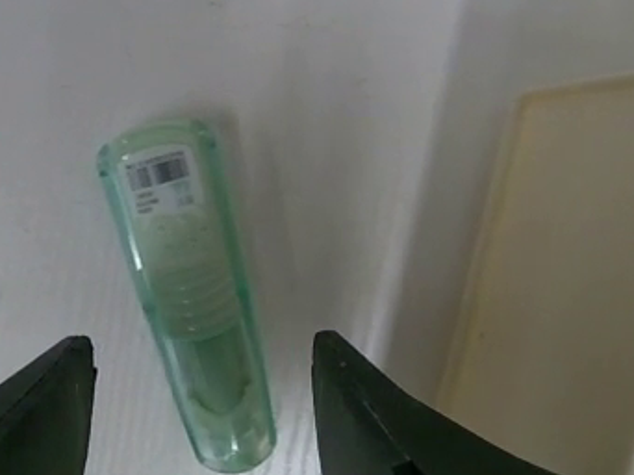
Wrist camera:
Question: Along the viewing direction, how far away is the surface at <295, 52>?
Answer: Roughly 17.0 centimetres from the viewpoint.

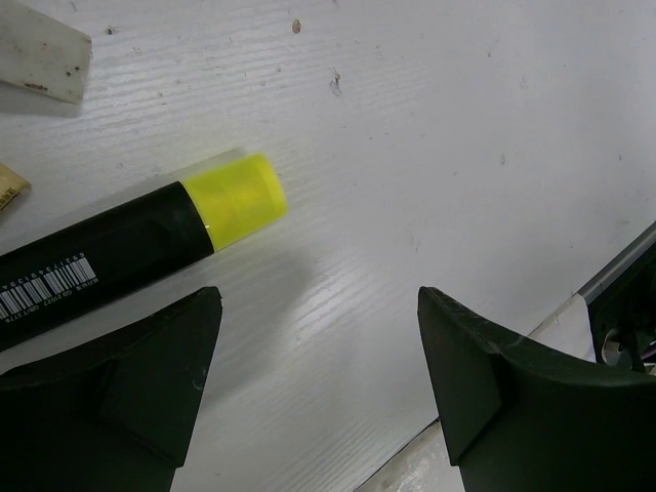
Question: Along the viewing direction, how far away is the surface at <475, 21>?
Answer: Roughly 21.9 centimetres from the viewpoint.

